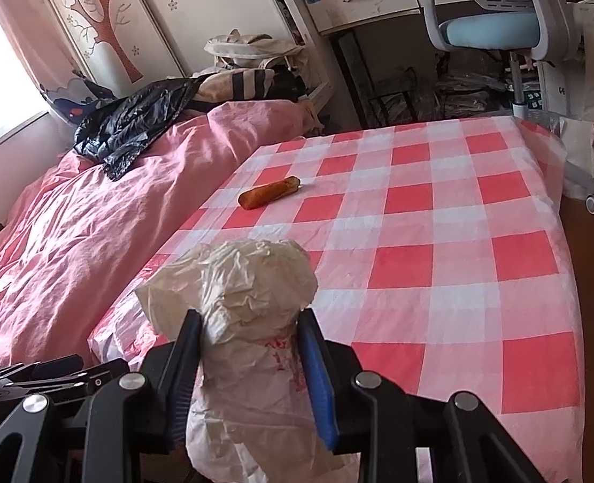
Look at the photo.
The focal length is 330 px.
camera to the spot at pixel (x=259, y=271) distance pls
Use a full sentence.
Answer:
The camera sees the spot at pixel (x=259, y=271) at a depth of 11.7 cm.
I'd like the distance from the camera to the spot at pixel (x=508, y=91). Use a full sentence.
Answer:
Seen from the camera, the spot at pixel (x=508, y=91) lies at a depth of 114.3 cm.
Determine whether the spot at pixel (x=294, y=40) is positioned at a distance of less than 160 cm from the camera. (yes/no)
Answer:
Yes
Along the viewing direction, how far away is the spot at pixel (x=157, y=239)? Use a full sentence.
Answer:
The z-distance from the camera to the spot at pixel (x=157, y=239) is 47.9 cm.
Report the depth value at the spot at pixel (x=280, y=123). Use a full sentence.
Answer:
By my estimate, the spot at pixel (x=280, y=123) is 74.2 cm from the camera.
How distant is the spot at pixel (x=121, y=16) from the spot at pixel (x=294, y=40)? Use a full sentence.
Answer:
The Euclidean distance from the spot at pixel (x=294, y=40) to the spot at pixel (x=121, y=16) measures 89.8 cm.
In this picture, how far from the camera is the spot at pixel (x=121, y=16)? Use a full sentence.
Answer:
In this image, the depth of the spot at pixel (x=121, y=16) is roughly 116.1 cm.
Is the spot at pixel (x=412, y=371) more distant from the camera than 42 cm? (yes/no)
Answer:
No
